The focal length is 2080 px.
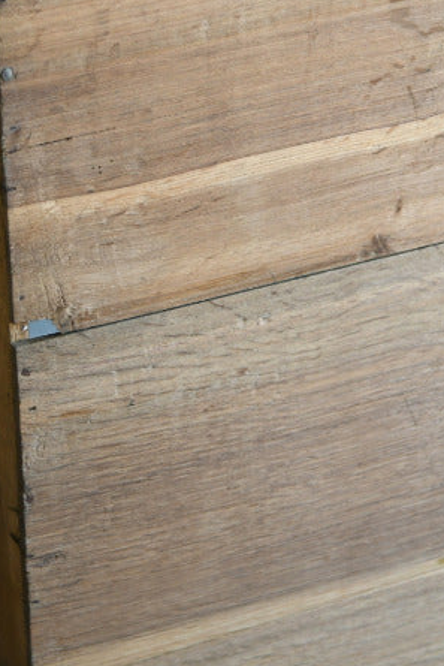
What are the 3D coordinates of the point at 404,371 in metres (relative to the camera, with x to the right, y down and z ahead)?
(0.15, 0.03, 1.69)

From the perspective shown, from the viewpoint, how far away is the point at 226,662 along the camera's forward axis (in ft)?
5.61

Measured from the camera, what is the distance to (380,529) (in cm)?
173

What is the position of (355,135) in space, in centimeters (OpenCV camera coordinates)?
(10, -15, 158)

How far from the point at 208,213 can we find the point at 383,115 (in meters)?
0.16

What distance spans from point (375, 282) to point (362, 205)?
0.23ft

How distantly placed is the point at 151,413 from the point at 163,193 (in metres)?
0.18

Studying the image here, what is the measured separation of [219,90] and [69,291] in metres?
0.18

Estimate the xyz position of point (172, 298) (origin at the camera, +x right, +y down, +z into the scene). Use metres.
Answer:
(-0.04, -0.03, 1.57)

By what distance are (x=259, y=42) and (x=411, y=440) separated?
1.26ft

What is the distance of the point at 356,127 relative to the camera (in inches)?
62.2

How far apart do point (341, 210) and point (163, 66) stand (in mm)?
199

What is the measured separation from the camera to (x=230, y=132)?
1.54 meters

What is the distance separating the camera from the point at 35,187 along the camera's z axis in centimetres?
148

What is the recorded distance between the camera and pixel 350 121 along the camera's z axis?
158 cm

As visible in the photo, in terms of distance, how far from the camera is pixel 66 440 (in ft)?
5.16

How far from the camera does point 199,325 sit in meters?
1.59

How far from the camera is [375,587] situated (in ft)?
5.73
